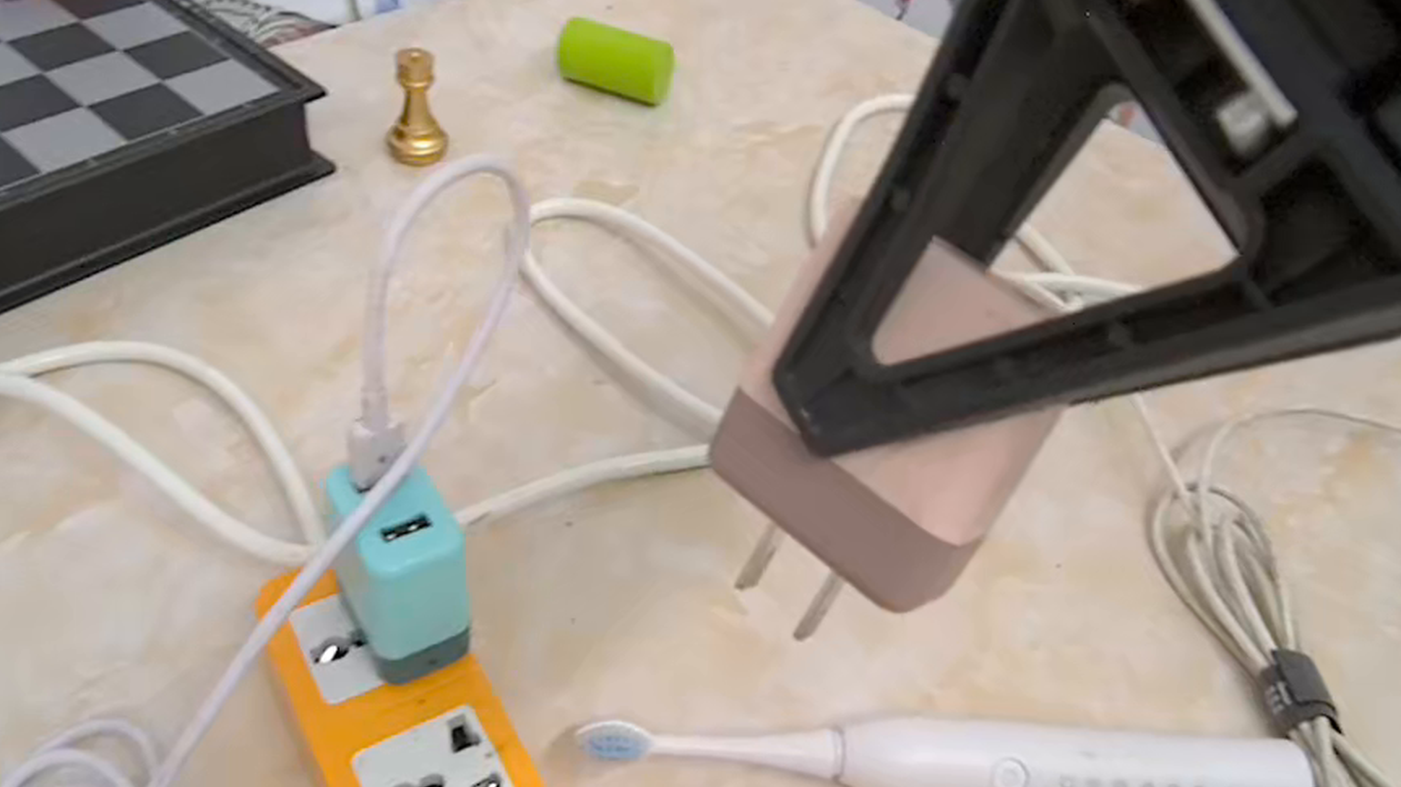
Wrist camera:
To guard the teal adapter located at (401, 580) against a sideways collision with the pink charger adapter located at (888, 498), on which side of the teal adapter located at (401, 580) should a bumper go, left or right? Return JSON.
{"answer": "right"}
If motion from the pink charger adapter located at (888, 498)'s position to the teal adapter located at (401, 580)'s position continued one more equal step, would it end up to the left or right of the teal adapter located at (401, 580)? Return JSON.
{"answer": "left"}
